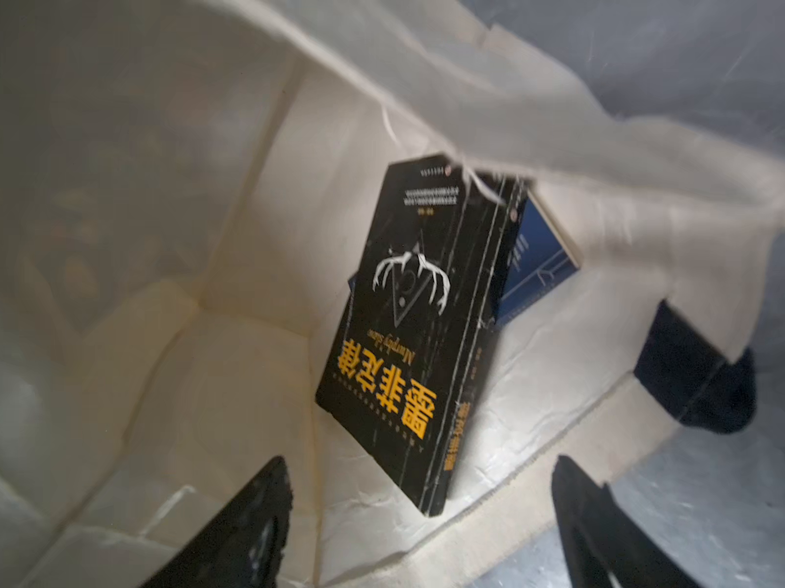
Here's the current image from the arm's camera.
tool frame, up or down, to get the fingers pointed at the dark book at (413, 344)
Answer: down
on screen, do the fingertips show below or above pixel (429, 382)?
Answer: below
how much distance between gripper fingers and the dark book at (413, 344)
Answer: 5.1 inches
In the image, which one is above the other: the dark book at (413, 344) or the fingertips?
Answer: the dark book at (413, 344)
